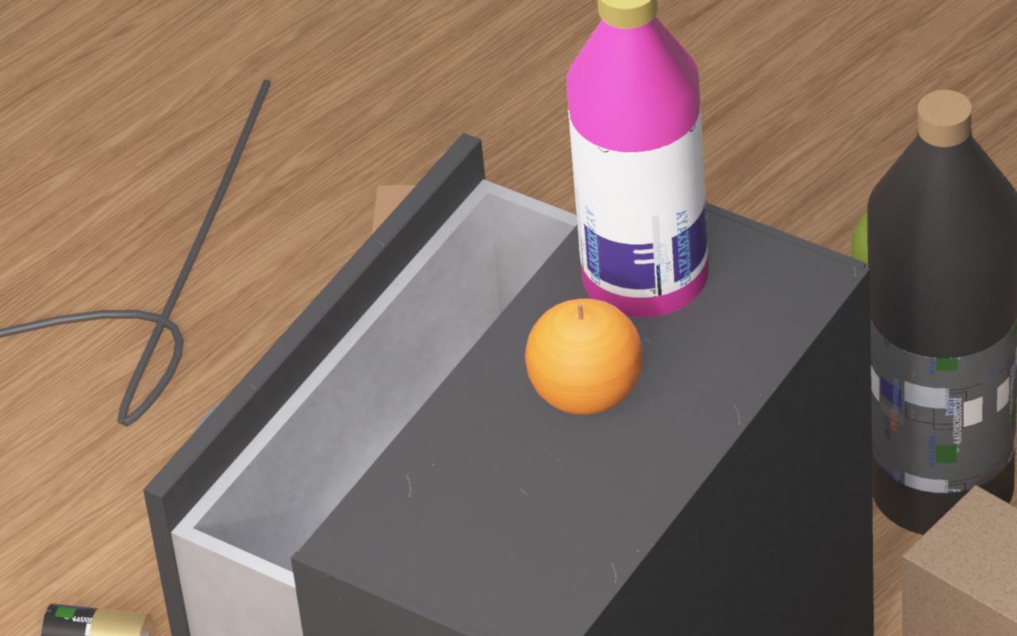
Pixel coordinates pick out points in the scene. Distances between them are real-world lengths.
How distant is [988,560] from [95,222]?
2.267ft

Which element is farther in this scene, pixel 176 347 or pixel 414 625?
pixel 176 347

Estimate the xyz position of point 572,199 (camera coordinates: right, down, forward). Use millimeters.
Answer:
(42, -78, 2750)

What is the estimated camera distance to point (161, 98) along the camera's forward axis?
2849 mm

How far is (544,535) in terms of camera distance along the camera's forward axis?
209.5 centimetres

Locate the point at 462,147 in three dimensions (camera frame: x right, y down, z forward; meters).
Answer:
(-0.025, -0.095, 2.312)

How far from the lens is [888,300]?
2397mm

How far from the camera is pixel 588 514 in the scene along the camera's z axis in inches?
82.78

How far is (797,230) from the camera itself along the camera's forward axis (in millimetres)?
2714

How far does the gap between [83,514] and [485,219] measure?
15.42 inches

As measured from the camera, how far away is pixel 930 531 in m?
2.422

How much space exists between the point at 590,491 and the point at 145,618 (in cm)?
45.3

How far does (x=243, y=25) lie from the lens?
9.503ft

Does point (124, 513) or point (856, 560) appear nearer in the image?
point (856, 560)

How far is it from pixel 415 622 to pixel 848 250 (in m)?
0.710

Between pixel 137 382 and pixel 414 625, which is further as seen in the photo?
pixel 137 382

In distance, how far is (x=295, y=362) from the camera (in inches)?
87.30
